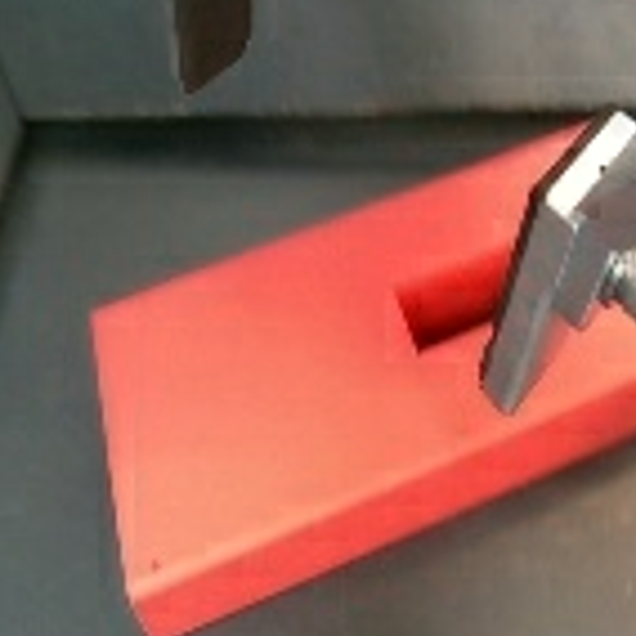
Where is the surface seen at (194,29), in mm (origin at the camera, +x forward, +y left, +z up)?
(162, 28, 50)

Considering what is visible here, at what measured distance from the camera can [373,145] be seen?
0.792ft

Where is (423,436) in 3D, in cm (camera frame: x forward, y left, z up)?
(16.0, -2.4, -2.0)

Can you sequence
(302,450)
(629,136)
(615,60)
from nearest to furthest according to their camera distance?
(629,136), (302,450), (615,60)

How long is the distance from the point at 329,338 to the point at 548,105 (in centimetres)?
10.6

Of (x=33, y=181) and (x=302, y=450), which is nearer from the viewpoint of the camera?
(x=302, y=450)

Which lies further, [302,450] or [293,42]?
[293,42]

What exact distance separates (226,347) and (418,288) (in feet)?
0.168

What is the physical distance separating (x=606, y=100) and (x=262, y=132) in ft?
0.374

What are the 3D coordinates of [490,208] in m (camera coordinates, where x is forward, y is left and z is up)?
(0.191, -0.047, 0.022)

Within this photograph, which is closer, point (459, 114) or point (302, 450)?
point (302, 450)

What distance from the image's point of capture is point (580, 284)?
12.1cm

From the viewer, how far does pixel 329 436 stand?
0.161 meters

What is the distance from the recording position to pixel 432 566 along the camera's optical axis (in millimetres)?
171

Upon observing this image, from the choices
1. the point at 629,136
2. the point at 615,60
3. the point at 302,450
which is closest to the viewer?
the point at 629,136

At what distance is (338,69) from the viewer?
0.231 metres

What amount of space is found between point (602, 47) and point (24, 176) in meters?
0.196

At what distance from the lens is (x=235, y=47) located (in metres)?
0.172

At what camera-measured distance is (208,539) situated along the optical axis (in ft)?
0.494

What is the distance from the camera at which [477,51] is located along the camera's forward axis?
8.99 inches

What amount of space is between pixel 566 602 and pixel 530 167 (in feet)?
0.289

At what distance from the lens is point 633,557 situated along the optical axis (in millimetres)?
169
